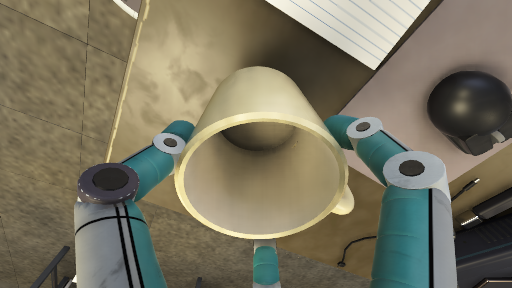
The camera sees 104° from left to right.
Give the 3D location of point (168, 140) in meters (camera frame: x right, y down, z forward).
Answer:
(-0.037, -0.001, 0.085)

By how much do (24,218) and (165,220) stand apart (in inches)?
40.78

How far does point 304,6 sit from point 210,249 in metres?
1.885

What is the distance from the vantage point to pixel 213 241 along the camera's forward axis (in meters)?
1.639

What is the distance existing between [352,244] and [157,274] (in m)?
0.403

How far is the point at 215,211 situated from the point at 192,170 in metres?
0.029

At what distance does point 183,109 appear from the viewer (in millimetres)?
223

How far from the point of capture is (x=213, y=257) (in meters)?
1.770

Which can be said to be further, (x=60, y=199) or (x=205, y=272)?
(x=205, y=272)

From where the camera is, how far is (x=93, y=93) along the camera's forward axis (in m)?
0.973

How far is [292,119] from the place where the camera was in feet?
0.248

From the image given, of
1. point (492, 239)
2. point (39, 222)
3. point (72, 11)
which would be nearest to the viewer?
point (492, 239)

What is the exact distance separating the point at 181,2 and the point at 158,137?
14.8 centimetres

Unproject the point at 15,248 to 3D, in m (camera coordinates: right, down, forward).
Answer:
(-2.030, 0.882, 1.695)

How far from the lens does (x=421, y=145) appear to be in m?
0.245

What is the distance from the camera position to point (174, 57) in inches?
7.65

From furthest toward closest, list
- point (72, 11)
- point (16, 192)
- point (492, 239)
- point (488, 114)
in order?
1. point (16, 192)
2. point (72, 11)
3. point (492, 239)
4. point (488, 114)

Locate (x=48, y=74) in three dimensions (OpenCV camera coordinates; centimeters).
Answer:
(-95.5, -32.0, 92.5)

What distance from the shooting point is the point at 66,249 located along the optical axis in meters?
1.656

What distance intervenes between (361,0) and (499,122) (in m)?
0.173

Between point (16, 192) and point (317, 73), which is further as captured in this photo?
point (16, 192)

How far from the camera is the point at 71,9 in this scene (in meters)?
0.790
